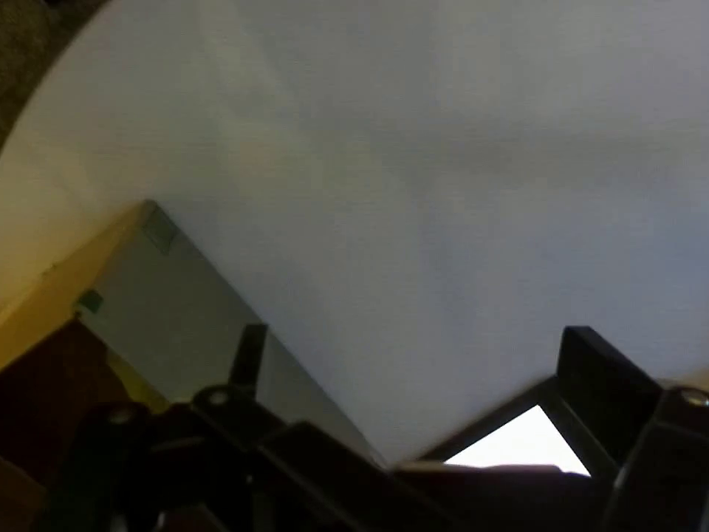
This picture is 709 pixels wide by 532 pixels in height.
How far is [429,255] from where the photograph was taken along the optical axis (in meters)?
0.69

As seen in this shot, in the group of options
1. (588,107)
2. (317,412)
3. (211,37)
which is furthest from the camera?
(317,412)

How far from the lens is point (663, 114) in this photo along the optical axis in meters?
0.65

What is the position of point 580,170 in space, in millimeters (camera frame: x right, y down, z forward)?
(267, -114, 667)

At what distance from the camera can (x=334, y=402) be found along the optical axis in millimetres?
782

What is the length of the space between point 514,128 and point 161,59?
15.58 inches

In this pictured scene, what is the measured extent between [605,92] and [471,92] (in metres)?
0.15

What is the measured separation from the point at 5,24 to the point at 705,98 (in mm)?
1402

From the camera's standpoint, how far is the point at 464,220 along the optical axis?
0.68 metres

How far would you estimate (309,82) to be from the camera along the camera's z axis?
23.00 inches

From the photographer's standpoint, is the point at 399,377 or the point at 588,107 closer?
the point at 588,107

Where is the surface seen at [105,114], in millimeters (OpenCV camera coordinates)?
(-272, -166, 576)

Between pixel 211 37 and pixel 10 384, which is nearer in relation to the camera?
pixel 211 37

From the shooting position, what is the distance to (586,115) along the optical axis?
638 millimetres

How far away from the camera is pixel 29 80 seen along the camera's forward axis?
128.3 cm

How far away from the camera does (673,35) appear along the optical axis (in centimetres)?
60.9

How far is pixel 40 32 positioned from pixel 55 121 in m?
0.88

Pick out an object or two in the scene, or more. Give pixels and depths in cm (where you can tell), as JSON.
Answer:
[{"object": "soft cloth towel", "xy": [137, 383]}, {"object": "smooth white bench", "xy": [429, 222], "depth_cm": 67.4}]
